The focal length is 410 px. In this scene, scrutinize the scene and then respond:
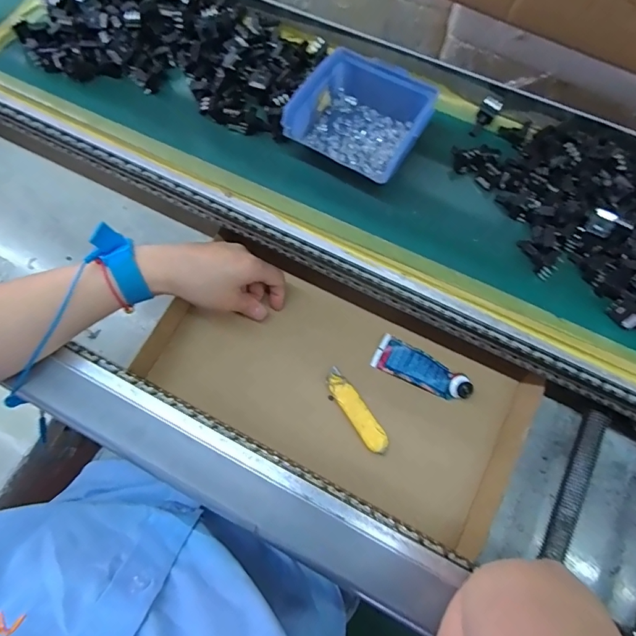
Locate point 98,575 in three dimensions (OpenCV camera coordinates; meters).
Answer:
(-0.133, 0.156, 0.249)

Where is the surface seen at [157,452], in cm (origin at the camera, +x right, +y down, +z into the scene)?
(-11.9, 10.0, 30.6)

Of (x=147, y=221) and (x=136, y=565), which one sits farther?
(x=147, y=221)

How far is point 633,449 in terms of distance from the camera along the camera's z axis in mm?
407

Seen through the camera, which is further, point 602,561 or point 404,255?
point 602,561

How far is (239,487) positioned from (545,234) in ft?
1.019

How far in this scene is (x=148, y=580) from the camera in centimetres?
25.7

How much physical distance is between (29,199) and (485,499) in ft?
2.037

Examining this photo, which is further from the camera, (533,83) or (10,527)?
(533,83)

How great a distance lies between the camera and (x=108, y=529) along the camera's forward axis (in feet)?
0.926

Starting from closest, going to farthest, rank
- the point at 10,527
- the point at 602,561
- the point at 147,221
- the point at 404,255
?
the point at 10,527
the point at 404,255
the point at 602,561
the point at 147,221

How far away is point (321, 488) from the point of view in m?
0.301

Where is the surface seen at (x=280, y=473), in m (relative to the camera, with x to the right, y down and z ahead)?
(-0.028, 0.113, 0.300)

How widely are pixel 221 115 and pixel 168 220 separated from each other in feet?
0.522

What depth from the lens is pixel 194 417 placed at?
323 mm

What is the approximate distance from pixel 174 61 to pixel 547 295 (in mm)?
414

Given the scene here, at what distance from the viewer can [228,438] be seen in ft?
1.033

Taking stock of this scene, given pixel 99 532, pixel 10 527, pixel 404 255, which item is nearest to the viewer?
pixel 10 527

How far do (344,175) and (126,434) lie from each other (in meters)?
0.279

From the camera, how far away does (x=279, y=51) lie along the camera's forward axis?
0.400 meters

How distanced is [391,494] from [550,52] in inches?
17.42

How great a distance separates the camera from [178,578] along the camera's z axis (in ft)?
0.886

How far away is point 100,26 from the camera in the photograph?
0.407m
